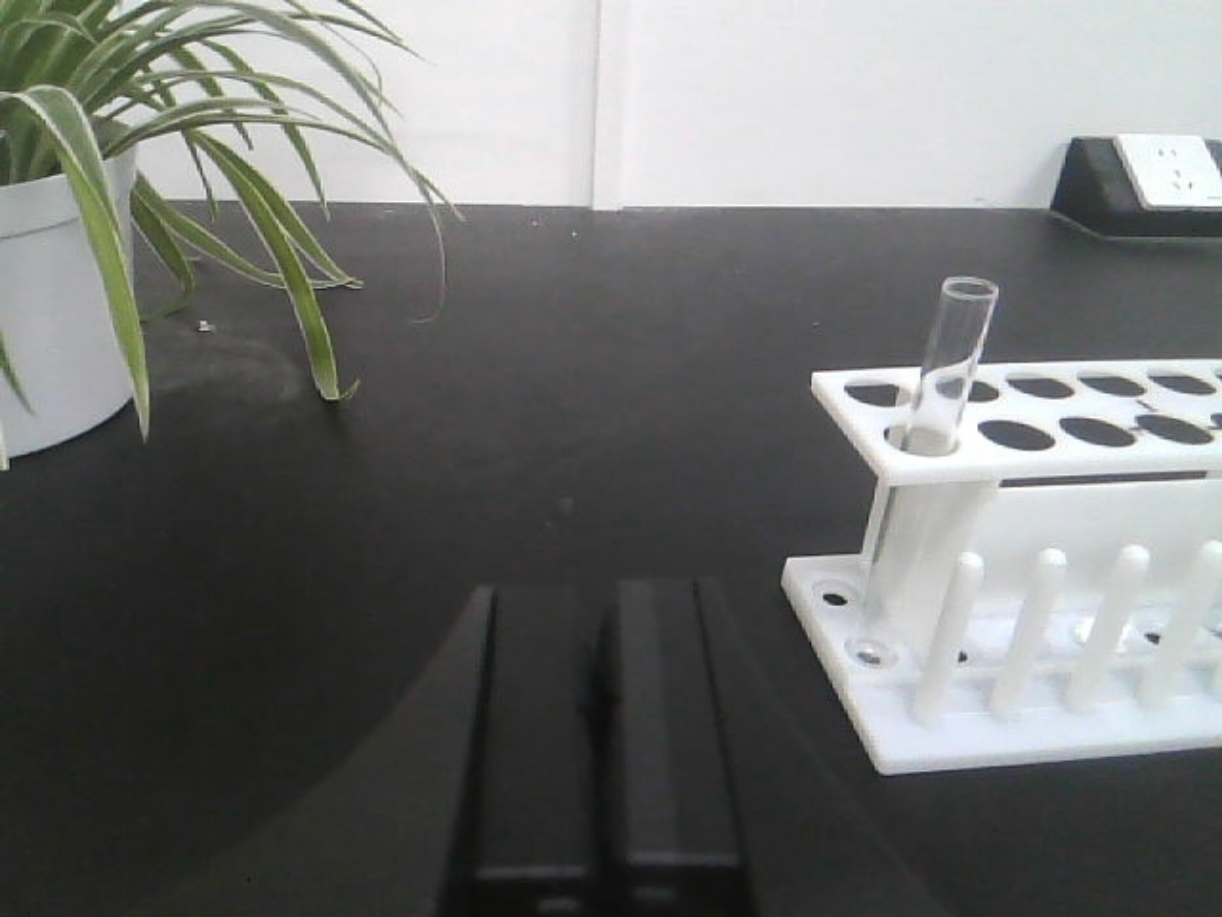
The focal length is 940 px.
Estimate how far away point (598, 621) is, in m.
0.11
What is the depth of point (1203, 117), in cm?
88.0
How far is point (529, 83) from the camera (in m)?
0.80
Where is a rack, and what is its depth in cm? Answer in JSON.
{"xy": [1070, 518], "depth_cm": 32.7}
